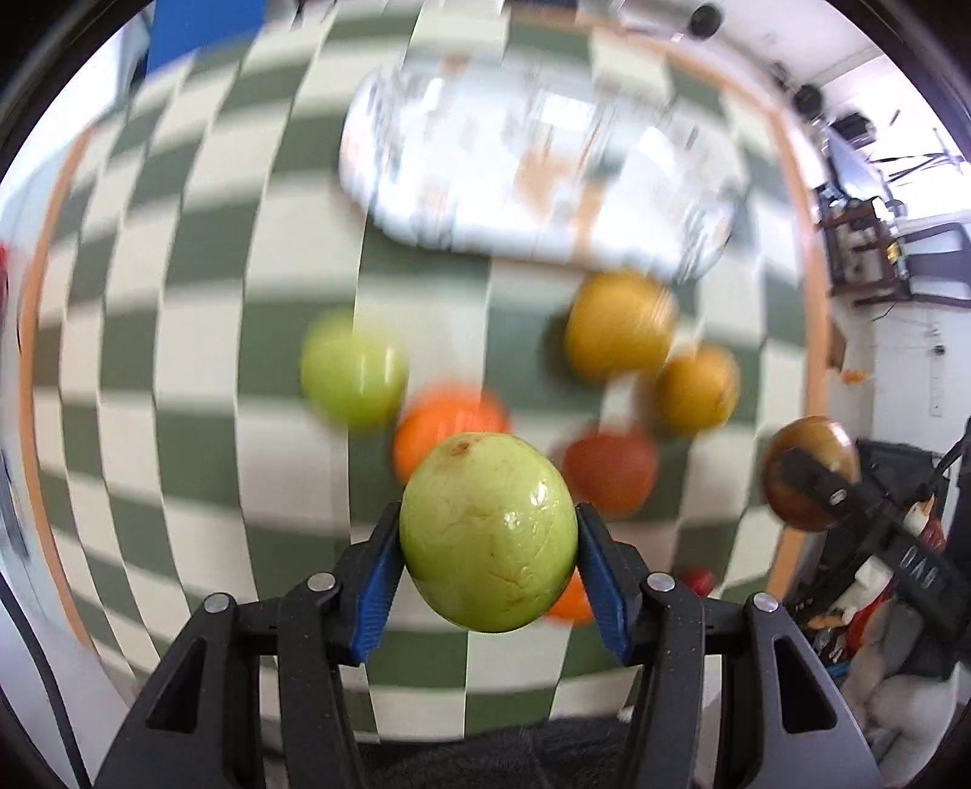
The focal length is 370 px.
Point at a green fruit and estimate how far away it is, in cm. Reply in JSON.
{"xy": [487, 527], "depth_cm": 9.3}
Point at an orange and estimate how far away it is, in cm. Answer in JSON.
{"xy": [449, 409], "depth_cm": 19.0}
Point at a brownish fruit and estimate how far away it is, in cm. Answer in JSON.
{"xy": [608, 470], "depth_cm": 19.8}
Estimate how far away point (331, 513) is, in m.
0.224
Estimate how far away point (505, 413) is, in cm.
23.4
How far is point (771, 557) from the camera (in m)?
0.292
